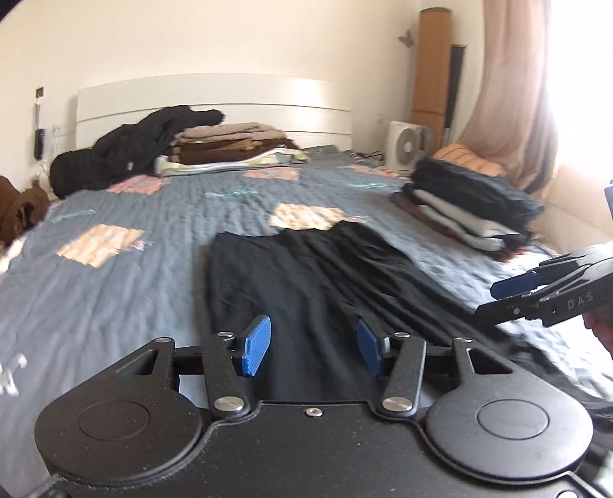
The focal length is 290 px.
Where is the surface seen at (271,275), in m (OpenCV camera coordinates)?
(-0.068, 0.037, 0.466)

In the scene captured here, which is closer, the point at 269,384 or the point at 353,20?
the point at 269,384

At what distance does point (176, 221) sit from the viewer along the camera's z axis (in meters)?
0.663

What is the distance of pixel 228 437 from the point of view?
49 millimetres

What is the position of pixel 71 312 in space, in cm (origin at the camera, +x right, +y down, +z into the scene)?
(-37.7, 9.4, 31.9)

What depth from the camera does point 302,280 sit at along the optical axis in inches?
18.27

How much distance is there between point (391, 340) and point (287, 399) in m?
0.212

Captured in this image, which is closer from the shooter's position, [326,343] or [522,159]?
[326,343]

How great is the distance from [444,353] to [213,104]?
5.291ft

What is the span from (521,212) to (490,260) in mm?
149

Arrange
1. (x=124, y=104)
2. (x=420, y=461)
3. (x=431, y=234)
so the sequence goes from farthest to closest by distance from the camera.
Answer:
(x=124, y=104)
(x=431, y=234)
(x=420, y=461)

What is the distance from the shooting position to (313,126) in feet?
5.398

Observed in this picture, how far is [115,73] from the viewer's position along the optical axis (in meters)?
1.029

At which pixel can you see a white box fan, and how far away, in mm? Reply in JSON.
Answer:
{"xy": [406, 148], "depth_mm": 1731}

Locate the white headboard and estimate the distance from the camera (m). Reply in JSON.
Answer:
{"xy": [215, 104], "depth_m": 1.338}

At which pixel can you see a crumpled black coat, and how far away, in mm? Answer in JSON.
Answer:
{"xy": [127, 153], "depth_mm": 905}

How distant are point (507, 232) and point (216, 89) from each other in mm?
1491

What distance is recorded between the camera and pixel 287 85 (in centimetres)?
147.2

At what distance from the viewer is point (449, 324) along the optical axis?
400mm

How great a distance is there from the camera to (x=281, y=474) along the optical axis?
4.0 centimetres
